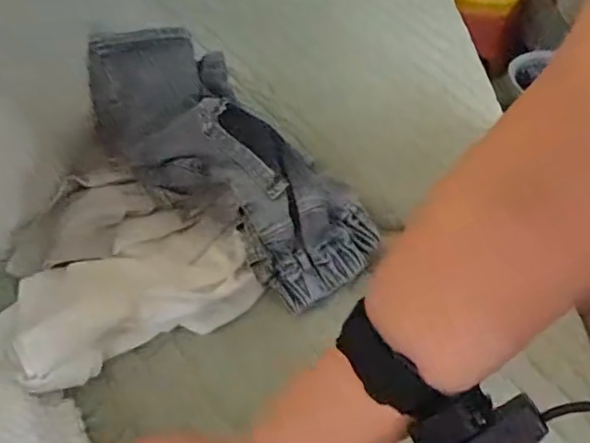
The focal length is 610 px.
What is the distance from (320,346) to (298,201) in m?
0.147

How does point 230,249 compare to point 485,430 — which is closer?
point 485,430

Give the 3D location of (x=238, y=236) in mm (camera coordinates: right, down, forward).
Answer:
(-62, 16, 663)

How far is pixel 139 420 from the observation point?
0.531 m

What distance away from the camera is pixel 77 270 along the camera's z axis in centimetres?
57.8

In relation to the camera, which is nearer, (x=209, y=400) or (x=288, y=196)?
(x=209, y=400)

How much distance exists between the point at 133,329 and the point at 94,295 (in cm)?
4.7

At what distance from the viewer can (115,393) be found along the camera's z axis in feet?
1.765

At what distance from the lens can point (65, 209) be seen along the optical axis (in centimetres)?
65.3

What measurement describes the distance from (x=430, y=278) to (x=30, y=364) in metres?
0.359

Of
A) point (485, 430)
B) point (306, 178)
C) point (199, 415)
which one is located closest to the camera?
point (485, 430)

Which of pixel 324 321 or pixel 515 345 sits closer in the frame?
pixel 515 345

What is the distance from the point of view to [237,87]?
903mm

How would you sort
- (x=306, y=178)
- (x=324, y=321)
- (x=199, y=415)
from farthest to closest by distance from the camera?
(x=306, y=178)
(x=324, y=321)
(x=199, y=415)

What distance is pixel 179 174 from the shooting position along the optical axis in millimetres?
649

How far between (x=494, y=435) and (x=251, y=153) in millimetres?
415

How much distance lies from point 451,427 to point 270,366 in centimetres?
30.0

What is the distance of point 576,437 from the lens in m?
0.544

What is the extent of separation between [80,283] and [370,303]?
340 millimetres

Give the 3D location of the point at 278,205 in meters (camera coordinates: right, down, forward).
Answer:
(-0.017, -0.017, 0.614)

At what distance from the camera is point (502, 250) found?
0.285 meters

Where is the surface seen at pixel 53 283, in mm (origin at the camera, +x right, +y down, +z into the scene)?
(-227, 58, 571)

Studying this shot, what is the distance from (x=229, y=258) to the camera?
63.7 cm
